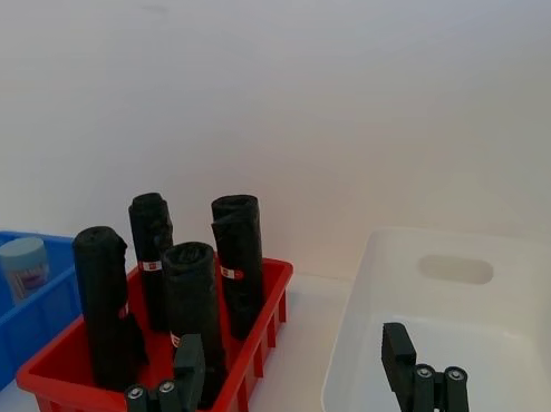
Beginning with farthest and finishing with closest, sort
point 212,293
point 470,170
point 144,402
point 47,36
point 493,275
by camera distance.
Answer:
point 47,36 > point 470,170 > point 493,275 > point 212,293 > point 144,402

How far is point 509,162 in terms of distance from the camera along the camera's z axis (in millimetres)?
492

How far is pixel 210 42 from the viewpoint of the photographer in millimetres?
545

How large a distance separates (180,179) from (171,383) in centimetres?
50.7

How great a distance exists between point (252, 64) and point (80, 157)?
310 millimetres

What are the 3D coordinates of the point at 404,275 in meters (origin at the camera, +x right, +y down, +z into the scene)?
(0.149, 0.080, 0.504)

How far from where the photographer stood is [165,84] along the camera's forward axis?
58.2 cm

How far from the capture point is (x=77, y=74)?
613mm

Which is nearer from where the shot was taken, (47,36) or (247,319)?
(247,319)

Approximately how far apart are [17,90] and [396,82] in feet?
1.79

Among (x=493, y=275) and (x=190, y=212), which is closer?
(x=493, y=275)

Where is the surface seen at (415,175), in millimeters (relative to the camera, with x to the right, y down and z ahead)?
(170, -37, 530)

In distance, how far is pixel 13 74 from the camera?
64.3cm

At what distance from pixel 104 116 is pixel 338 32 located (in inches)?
13.68

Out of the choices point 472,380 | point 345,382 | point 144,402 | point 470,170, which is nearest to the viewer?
point 144,402

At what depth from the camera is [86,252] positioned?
0.36 meters

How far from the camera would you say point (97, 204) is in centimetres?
68.9

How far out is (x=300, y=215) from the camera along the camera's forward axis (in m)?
0.60

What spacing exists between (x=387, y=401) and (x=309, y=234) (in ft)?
0.82

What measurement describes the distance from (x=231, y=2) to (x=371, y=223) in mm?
323

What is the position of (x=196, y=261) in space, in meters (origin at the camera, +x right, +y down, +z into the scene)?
(-0.060, 0.042, 0.339)

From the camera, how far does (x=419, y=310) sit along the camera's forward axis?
51.1 centimetres
